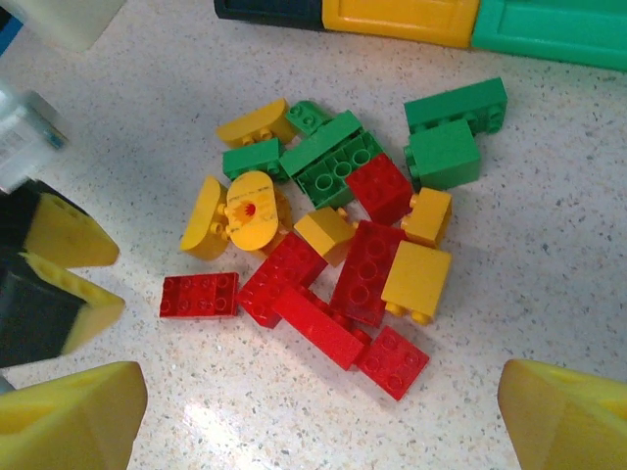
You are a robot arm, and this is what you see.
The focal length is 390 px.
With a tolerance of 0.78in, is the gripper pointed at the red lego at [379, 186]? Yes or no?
no
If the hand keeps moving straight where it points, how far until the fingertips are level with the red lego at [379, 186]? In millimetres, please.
approx. 167mm
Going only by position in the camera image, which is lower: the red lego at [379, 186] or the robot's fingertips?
the robot's fingertips
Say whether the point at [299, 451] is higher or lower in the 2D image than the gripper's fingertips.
lower
